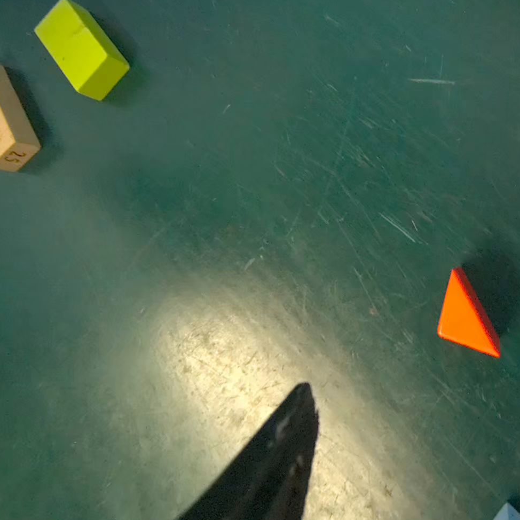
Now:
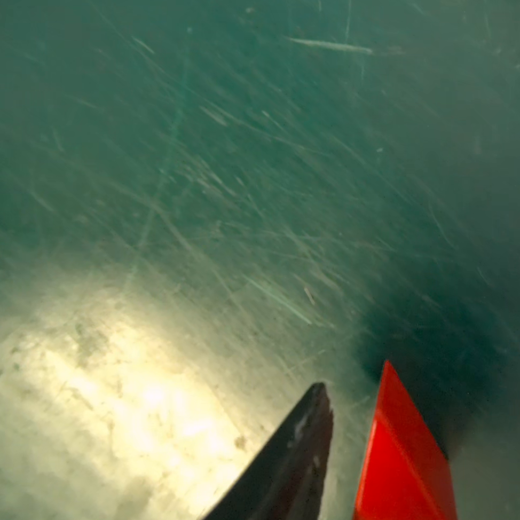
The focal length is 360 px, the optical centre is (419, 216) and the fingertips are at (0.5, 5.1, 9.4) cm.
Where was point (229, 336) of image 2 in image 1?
[369, 247]
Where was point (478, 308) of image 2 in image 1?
[519, 237]
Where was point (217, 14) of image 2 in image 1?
[369, 68]
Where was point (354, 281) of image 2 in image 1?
[441, 218]
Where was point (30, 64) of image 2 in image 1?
[277, 100]
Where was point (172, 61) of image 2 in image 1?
[346, 95]
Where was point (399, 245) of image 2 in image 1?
[469, 196]
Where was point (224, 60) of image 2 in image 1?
[372, 92]
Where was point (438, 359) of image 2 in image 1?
[492, 269]
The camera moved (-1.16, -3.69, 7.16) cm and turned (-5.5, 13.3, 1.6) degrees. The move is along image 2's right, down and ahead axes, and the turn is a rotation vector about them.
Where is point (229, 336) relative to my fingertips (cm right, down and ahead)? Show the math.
Same point in image 1: (369, 247)
Lens distortion: small
With the camera's turn undone = (369, 247) rotated by (5.5, -13.3, -1.6) degrees = (280, 216)
Shift in y = 216 − 336 = -120 px
Pixels from centre = 216 − 216 = 0 px
Depth = (focal length × move down − pixels from centre × move ahead) ÷ shift = (360 × (-3.69) − 0 × 7.16) ÷ (-120) = (-1328.4 − 0) ÷ (-120) = -1328.4 ÷ (-120) = 11.1 cm
Right of the camera ≈ -5.9 cm
Down from the camera ≈ 3.5 cm
From the fingertips = (right, down, depth) − fingertips = (-5.9, 3.5, 11.1) − (0.5, 5.1, 9.4) = (-6.4, -1.6, 1.7) cm
Is that point where the fingertips would close? no
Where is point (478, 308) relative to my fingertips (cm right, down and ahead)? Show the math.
Same point in image 1: (519, 237)
Lens distortion: small
With the camera's turn undone = (519, 237) rotated by (5.5, -13.3, -1.6) degrees = (433, 201)
Shift in y = 201 − 308 = -107 px
Pixels from centre = 201 − 216 = -15 px
Depth = (focal length × move down − pixels from centre × move ahead) ÷ shift = (360 × (-3.69) − (-15) × 7.16) ÷ (-107) = (-1328.4 − (-107.4)) ÷ (-107) = -1221 ÷ (-107) = 11.4 cm
Right of the camera ≈ 1.9 cm
Down from the camera ≈ 2.7 cm
From the fingertips = (right, down, depth) − fingertips = (1.9, 2.7, 11.4) − (0.5, 5.1, 9.4) = (1.4, -2.4, 2.0) cm
Is that point where the fingertips would close? no
